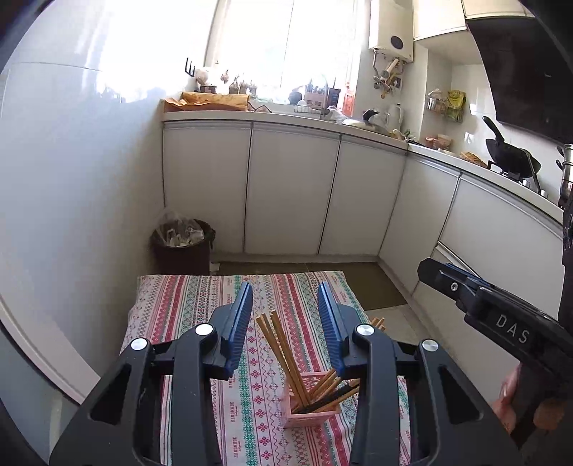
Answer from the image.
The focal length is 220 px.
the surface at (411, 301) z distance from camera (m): 1.00
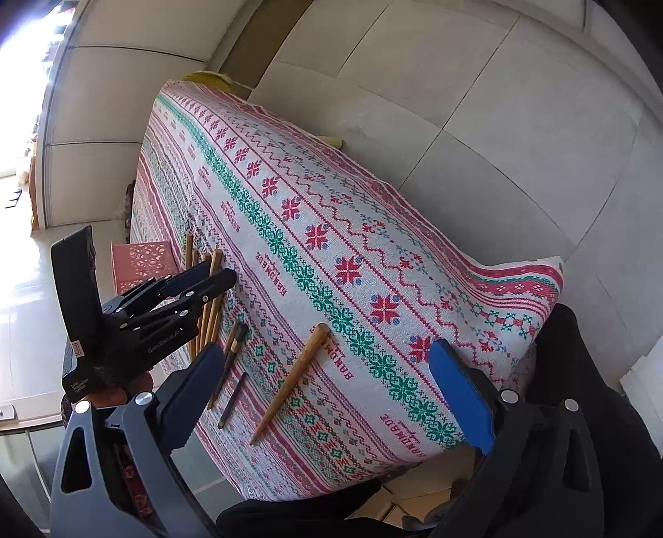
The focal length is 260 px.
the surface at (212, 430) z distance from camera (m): 0.37
